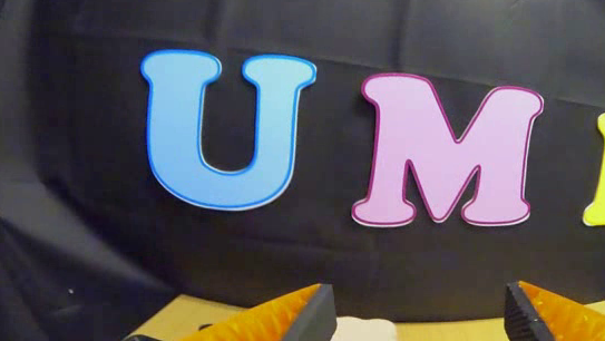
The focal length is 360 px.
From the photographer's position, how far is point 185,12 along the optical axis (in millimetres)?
639

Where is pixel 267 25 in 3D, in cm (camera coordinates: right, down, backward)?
(-8.2, -30.5, -63.1)

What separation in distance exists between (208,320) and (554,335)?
839 millimetres

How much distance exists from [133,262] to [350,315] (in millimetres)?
541

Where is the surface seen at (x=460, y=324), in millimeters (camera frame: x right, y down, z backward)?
(333, 429, -714)

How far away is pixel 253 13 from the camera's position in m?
0.63

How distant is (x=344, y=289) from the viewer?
2.300ft

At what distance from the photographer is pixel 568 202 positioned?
62.8 centimetres

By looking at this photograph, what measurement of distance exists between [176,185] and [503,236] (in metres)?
0.67

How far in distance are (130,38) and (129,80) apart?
10.1 cm

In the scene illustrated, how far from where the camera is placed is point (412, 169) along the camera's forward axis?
64.3 cm

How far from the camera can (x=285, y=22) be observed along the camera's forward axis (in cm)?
62.9

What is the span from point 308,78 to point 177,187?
13.65 inches

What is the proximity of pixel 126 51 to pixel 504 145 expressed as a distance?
2.674 ft

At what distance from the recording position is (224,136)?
660 mm

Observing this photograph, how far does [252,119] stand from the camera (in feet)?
2.15

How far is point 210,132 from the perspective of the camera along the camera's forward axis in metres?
0.66

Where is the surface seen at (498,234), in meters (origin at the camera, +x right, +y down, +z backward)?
(0.393, 0.164, -0.649)
